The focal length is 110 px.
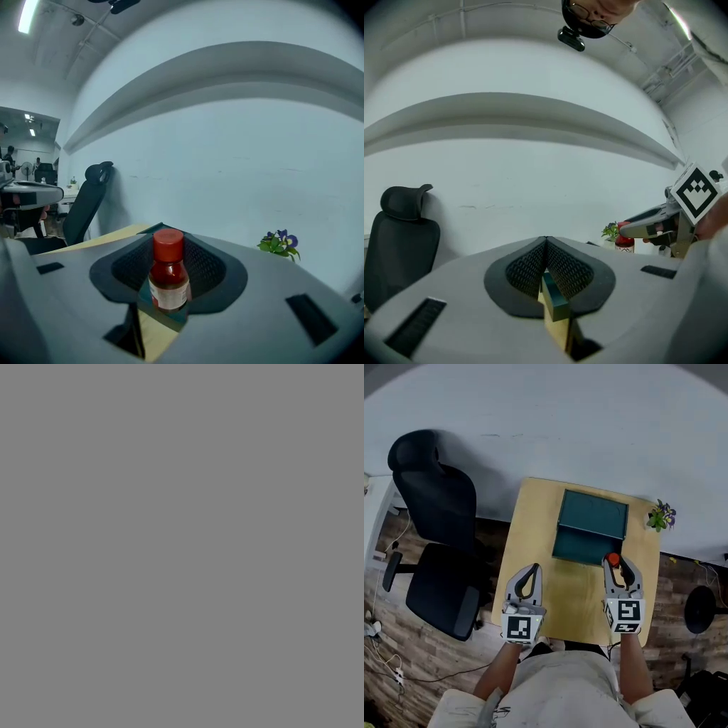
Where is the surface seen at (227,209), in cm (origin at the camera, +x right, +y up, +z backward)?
(16.8, -10.1, -37.5)

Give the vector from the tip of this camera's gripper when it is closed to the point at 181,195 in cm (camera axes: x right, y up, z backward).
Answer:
(1.6, -0.7, -34.9)

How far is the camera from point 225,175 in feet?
1.25

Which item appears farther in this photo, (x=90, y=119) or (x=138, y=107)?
(x=90, y=119)

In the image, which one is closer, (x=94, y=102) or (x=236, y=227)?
(x=236, y=227)

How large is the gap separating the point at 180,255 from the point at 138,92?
0.76 meters

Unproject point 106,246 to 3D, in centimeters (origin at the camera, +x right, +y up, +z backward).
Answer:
(-5.6, -5.0, -6.3)

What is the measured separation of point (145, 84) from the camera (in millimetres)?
430

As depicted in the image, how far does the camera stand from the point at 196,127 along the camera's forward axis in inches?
16.80

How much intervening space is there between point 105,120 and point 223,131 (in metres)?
1.01

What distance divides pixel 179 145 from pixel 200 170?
149mm

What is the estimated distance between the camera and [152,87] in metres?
0.46

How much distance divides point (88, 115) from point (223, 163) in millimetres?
1107

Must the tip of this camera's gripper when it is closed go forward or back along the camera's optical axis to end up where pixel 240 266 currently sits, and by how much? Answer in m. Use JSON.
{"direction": "back", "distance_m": 0.056}

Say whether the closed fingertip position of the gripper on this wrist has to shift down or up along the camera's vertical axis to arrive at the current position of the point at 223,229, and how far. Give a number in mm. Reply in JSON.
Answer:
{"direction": "down", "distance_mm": 125}

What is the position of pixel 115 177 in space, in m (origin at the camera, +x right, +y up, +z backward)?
(-0.464, 0.027, -0.665)

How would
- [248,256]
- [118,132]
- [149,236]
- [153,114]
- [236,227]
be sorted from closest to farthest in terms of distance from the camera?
[248,256] < [149,236] < [236,227] < [153,114] < [118,132]

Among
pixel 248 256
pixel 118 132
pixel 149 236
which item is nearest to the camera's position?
pixel 248 256

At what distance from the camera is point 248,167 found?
1.145ft

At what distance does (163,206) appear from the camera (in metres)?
0.49

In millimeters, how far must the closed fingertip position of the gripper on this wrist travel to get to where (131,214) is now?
588

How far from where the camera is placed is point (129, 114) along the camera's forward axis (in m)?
0.62

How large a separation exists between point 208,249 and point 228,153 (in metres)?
0.37

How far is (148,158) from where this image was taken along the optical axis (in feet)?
1.75

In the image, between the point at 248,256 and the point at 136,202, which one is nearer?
the point at 248,256

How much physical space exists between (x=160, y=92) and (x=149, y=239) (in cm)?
71.6

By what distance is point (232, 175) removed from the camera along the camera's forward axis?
37.1 cm
